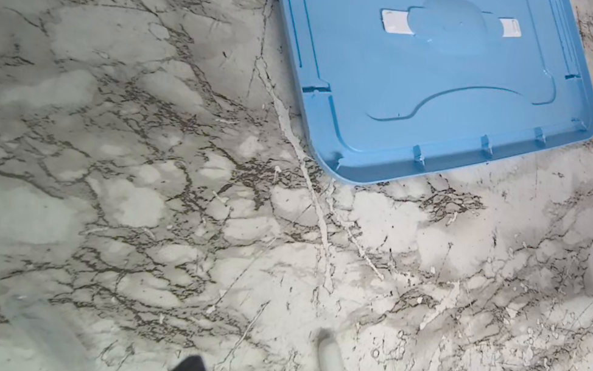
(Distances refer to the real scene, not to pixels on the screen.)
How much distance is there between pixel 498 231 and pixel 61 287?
300 millimetres

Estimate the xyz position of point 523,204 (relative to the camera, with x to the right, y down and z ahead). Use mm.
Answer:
(210, 18, 344)

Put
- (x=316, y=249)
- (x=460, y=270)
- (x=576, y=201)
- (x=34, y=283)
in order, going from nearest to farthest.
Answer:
1. (x=34, y=283)
2. (x=316, y=249)
3. (x=460, y=270)
4. (x=576, y=201)

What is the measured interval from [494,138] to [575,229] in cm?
13.0

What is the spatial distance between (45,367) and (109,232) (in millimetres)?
62

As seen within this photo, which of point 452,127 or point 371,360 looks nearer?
point 371,360

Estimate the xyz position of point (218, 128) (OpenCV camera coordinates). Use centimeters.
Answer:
(-4.5, -3.5, 27.9)

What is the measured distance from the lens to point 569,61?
1.257 ft

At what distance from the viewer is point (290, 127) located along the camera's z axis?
0.292m

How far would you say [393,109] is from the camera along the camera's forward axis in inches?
12.29

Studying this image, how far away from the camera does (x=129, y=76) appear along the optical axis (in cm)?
27.0

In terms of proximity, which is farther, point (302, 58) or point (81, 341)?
point (302, 58)

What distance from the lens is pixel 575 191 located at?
36.7cm

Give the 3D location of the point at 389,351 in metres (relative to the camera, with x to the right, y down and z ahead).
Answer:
(0.067, 0.108, 0.289)

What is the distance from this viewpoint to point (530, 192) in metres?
0.348

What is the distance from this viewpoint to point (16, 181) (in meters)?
0.249

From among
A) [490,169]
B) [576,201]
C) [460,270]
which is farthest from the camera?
[576,201]

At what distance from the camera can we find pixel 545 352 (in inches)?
12.89

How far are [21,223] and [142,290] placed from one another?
63mm

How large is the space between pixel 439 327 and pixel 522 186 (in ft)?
0.489

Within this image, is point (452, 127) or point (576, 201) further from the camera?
point (576, 201)

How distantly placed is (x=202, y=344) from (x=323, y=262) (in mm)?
81

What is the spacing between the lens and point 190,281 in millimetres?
263
